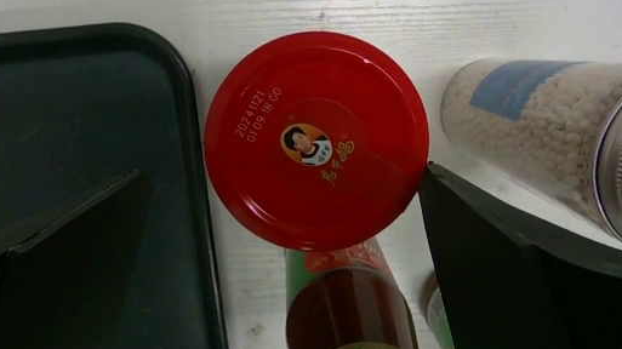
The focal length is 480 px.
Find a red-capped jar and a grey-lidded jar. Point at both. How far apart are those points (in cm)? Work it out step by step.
Red-capped jar: at (315, 133), depth ≈ 13.9 cm
Grey-lidded jar: at (588, 133), depth ≈ 14.5 cm
Gap across the image ≈ 8.4 cm
Depth gap = 14.5 - 13.9 = 0.6 cm
Distance = √(gap across the image² + depth gap²) = √(8.4² + 0.6²) = 8.4 cm
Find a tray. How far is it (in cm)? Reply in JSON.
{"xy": [24, 118], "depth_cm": 26.6}
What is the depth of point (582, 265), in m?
0.070
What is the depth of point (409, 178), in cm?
14.2
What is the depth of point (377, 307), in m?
0.174
